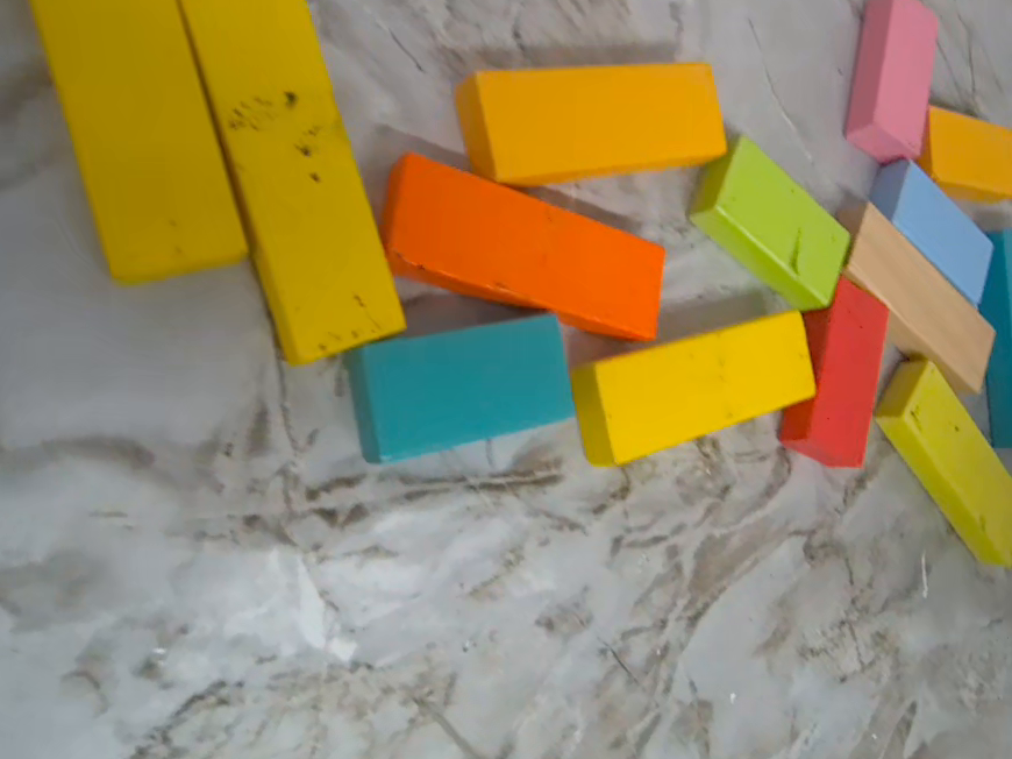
Question: Can the hand, opened 6 cm, get around the orange wooden block at [494, 246]? (Y/N)
Answer: Y.

Question: Can the hand, opened 6.1 cm, get around the short teal block at [456, 387]? (Y/N)
Answer: Y.

Question: Give the true size of the short teal block at [456, 387] along its longest axis. (Unit: centimetres)
Answer: 6.2 cm.

Question: In the actual world, the orange wooden block at [494, 246] is how far from the yellow block at [323, 270]? (Unit: centimetres)
Answer: 5.0 cm.

Question: Give the depth of the yellow block at [323, 270] relative to the camera. (Unit: centimetres)
Answer: 20.1 cm.

